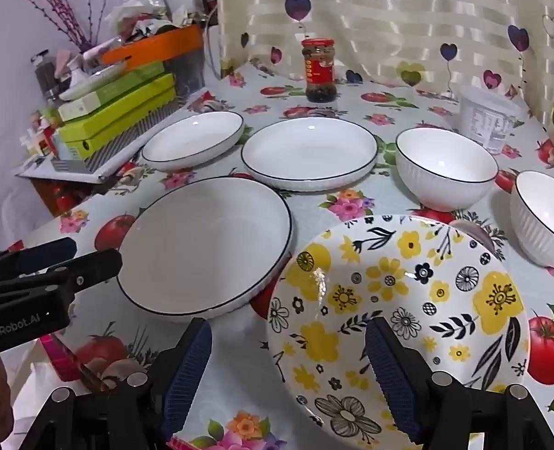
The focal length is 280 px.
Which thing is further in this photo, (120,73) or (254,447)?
(120,73)

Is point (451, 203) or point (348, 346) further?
point (451, 203)

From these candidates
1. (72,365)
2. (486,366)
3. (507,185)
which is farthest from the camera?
(507,185)

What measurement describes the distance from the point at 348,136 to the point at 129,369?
38.2 centimetres

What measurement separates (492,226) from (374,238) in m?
0.167

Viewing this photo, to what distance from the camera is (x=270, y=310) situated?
16.5 cm

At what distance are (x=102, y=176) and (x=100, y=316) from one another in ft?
1.161

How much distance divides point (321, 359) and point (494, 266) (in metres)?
0.146

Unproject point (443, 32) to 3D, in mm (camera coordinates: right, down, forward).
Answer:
(359, -440, 438)

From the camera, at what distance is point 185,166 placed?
38.8 centimetres

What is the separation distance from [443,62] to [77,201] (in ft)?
4.185

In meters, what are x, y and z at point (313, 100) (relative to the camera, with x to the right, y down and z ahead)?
(0.074, -0.261, 0.549)

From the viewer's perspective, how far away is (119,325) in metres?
0.226

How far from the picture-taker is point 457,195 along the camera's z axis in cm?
22.7

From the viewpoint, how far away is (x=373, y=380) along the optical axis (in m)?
0.159

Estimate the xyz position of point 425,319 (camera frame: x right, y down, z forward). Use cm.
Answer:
(11.2, 7.0, 18.4)

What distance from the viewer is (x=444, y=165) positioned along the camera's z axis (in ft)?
0.987

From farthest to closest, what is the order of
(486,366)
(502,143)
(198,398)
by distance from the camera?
(502,143) > (198,398) > (486,366)

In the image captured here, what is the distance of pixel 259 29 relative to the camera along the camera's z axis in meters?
0.616

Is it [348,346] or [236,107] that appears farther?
[236,107]

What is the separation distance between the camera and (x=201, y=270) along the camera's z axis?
10.04 inches

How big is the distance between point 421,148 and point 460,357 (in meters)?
0.241

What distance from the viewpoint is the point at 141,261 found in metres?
0.263
